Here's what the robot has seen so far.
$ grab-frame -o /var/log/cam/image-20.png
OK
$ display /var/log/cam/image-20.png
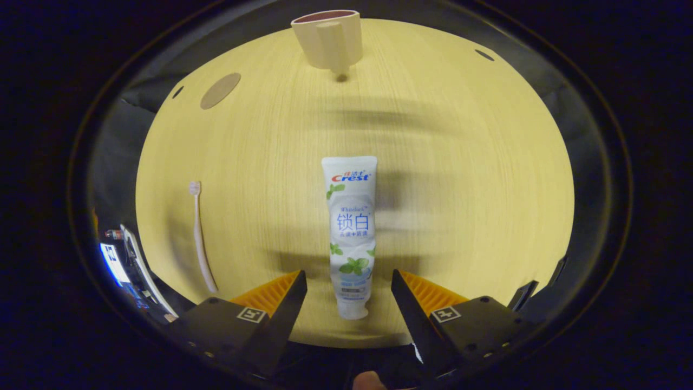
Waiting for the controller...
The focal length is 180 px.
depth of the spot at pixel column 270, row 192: 164 mm
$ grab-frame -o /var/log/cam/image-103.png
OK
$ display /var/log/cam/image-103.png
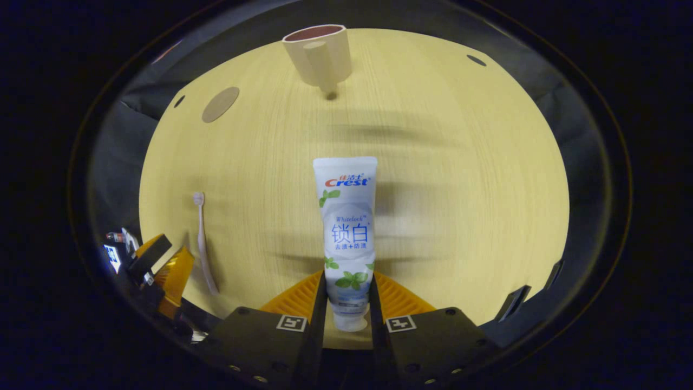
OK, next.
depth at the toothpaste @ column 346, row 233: 111 mm
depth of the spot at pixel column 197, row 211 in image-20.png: 169 mm
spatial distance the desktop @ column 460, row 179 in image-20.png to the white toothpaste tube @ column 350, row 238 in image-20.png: 127 mm
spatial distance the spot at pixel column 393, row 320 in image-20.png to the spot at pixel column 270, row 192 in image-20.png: 210 mm
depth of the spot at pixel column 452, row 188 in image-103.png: 168 mm
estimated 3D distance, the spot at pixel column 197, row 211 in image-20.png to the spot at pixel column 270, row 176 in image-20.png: 130 mm
